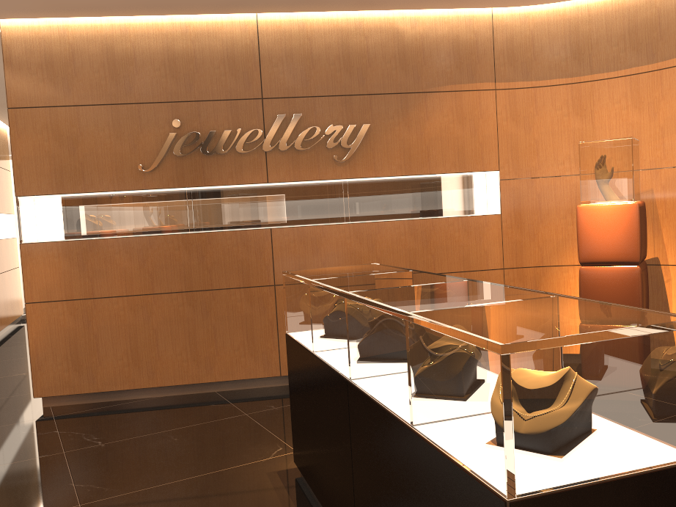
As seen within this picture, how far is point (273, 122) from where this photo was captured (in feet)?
19.0

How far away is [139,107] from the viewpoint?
5.66 m

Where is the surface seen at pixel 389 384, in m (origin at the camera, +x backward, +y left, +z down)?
(-2.26, -0.18, 0.46)

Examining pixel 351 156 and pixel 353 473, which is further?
pixel 351 156

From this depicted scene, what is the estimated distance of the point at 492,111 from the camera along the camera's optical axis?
5.99 meters

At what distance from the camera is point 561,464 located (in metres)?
1.58

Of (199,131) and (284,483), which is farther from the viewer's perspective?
(199,131)

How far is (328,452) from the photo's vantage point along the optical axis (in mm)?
3144

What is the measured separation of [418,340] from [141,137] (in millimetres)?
4364

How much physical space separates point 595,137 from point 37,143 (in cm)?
491

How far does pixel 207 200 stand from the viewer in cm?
577

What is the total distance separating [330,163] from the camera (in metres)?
5.86

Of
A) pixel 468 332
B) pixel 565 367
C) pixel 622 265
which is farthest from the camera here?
pixel 622 265

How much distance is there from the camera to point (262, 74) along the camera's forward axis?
5.75m

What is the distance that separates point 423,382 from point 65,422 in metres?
4.21

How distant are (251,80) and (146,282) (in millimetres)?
2010

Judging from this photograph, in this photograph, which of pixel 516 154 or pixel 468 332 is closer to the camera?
pixel 468 332

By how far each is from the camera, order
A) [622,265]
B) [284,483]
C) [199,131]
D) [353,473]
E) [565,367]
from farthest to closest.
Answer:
[199,131]
[622,265]
[284,483]
[353,473]
[565,367]

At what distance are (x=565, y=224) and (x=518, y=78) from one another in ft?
4.66

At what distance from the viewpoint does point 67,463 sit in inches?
172

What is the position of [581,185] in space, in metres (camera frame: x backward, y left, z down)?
(-5.18, -1.95, -0.54)

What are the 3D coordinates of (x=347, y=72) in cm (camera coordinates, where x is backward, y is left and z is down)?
(-583, -8, -163)

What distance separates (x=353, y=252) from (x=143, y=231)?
1.87m
